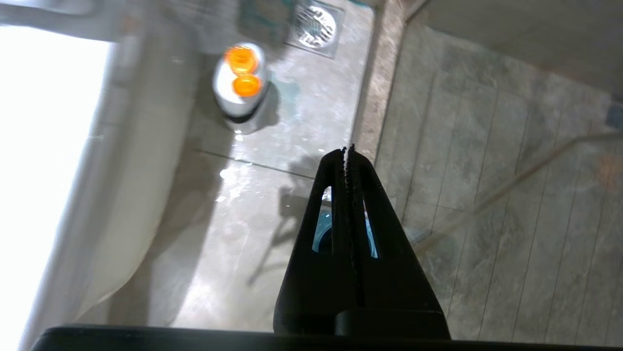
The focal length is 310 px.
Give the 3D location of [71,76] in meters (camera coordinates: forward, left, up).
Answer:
(0.170, 0.133, 0.054)

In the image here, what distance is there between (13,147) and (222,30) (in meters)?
0.499

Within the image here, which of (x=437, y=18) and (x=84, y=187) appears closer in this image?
(x=84, y=187)

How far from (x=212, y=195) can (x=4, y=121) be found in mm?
428

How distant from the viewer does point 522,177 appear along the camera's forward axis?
68.6 centimetres

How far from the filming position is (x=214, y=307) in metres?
0.588

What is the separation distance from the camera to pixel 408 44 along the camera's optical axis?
0.588 m

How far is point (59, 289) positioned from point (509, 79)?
81.0 centimetres

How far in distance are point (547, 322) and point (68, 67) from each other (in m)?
0.943

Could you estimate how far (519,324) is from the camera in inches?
27.19

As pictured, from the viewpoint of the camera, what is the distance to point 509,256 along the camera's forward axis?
0.684 metres

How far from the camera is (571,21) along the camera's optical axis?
0.541 meters

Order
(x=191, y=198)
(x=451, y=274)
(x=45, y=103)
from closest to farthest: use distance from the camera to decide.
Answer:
1. (x=45, y=103)
2. (x=191, y=198)
3. (x=451, y=274)

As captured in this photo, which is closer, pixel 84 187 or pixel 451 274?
pixel 84 187

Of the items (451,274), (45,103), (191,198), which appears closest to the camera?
(45,103)

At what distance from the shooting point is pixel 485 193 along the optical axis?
2.198 feet

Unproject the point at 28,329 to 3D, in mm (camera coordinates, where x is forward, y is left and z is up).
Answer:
(175, 161, -87)

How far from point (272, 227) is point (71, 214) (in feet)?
1.449

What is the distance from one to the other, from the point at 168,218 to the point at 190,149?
0.439ft

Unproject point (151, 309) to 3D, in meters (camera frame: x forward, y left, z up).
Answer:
(0.566, 0.296, -0.245)

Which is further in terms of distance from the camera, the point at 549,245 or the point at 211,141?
the point at 549,245

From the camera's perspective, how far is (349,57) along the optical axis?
2.075 feet

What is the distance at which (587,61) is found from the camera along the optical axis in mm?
647
